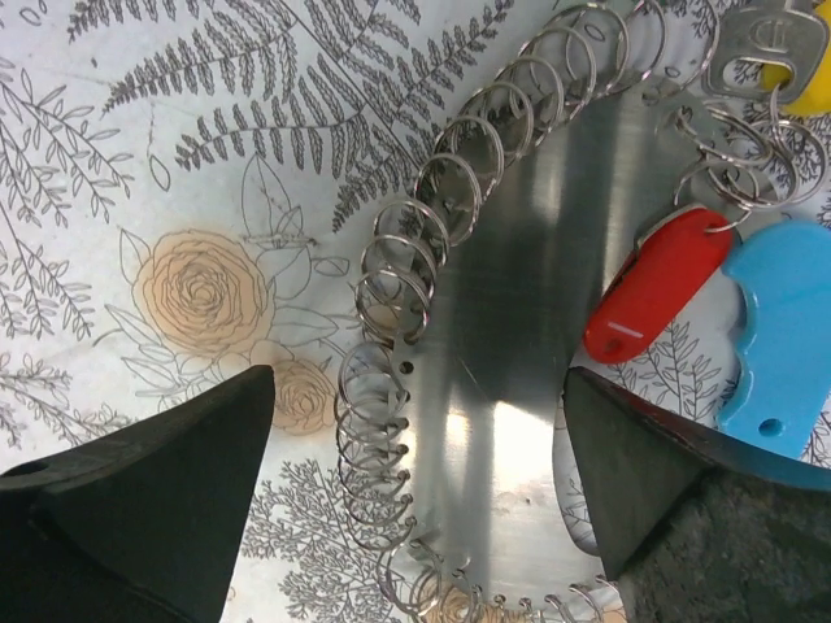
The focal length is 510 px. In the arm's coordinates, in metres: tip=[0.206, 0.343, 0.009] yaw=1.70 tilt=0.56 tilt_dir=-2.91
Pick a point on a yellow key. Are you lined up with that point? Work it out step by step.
Yellow key: pixel (803, 103)
Where the gripper would land: (418, 375)
Gap right in the image ≈ 0.095 m
Gap up in the image ≈ 0.075 m
Image right, in the arm's axes = (cos(yaw), sin(yaw)) = (cos(1.70), sin(1.70)) = (-0.129, 0.992)
Image up, in the arm's axes = (-sin(yaw), cos(yaw)) = (-0.992, -0.129)
Move = gap right × image right + gap up × image up = 0.095 × (-0.129, 0.992) + 0.075 × (-0.992, -0.129) = (-0.087, 0.085) m
Target = tip + move = (0.206, 0.343) + (-0.087, 0.085) = (0.119, 0.428) m
Length of the move = √((-0.087)² + 0.085²) = 0.122 m
Lined up (within 0.02 m)? 0.122 ≥ 0.02, so no
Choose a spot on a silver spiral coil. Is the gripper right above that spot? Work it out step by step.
Silver spiral coil: pixel (417, 230)
Where the gripper would land: (418, 375)
Gap right in the image ≈ 0.001 m
Gap up in the image ≈ 0.043 m
Image right, in the arm's axes = (cos(yaw), sin(yaw)) = (cos(1.70), sin(1.70)) = (-0.129, 0.992)
Image up, in the arm's axes = (-sin(yaw), cos(yaw)) = (-0.992, -0.129)
Move = gap right × image right + gap up × image up = 0.001 × (-0.129, 0.992) + 0.043 × (-0.992, -0.129) = (-0.043, -0.005) m
Target = tip + move = (0.206, 0.343) + (-0.043, -0.005) = (0.163, 0.338) m
Length of the move = √((-0.043)² + (-0.005)²) = 0.043 m
Lined up (within 0.02 m)? 0.043 ≥ 0.02, so no
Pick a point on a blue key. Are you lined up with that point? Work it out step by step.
Blue key: pixel (781, 269)
Where the gripper would land: (418, 375)
Gap right in the image ≈ 0.095 m
Gap up in the image ≈ 0.035 m
Image right, in the arm's axes = (cos(yaw), sin(yaw)) = (cos(1.70), sin(1.70)) = (-0.129, 0.992)
Image up, in the arm's axes = (-sin(yaw), cos(yaw)) = (-0.992, -0.129)
Move = gap right × image right + gap up × image up = 0.095 × (-0.129, 0.992) + 0.035 × (-0.992, -0.129) = (-0.047, 0.090) m
Target = tip + move = (0.206, 0.343) + (-0.047, 0.090) = (0.159, 0.433) m
Length of the move = √((-0.047)² + 0.090²) = 0.102 m
Lined up (within 0.02 m)? 0.102 ≥ 0.02, so no
